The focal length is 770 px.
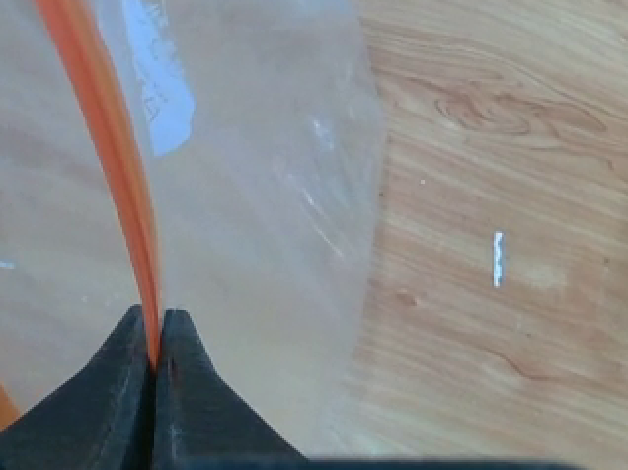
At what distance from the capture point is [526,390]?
0.35 m

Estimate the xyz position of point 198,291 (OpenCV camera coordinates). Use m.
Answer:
(-0.051, 0.024, 0.331)

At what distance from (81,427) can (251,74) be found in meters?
0.29

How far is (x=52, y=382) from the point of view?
0.31 meters

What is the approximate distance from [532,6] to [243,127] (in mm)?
163

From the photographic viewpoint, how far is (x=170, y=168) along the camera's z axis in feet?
1.12

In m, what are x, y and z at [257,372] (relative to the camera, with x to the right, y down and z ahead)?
(-0.024, 0.058, 0.326)

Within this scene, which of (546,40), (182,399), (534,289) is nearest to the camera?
(182,399)

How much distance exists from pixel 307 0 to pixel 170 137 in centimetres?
10.0

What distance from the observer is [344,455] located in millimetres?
324

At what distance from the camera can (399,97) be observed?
0.38m

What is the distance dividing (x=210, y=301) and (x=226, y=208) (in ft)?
0.14

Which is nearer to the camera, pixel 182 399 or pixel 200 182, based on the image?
pixel 182 399

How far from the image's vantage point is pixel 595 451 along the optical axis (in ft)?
1.13

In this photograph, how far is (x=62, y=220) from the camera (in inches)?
12.91

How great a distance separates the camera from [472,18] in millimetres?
396

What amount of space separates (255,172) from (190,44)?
69mm

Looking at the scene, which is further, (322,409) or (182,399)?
(322,409)

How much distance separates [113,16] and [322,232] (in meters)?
0.14

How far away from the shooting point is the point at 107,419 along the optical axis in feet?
0.29

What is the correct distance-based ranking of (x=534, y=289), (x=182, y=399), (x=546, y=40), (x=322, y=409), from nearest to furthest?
(x=182, y=399) → (x=322, y=409) → (x=534, y=289) → (x=546, y=40)

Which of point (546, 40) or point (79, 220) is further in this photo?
point (546, 40)

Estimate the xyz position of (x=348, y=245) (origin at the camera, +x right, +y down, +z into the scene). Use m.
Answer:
(0.014, 0.005, 0.350)
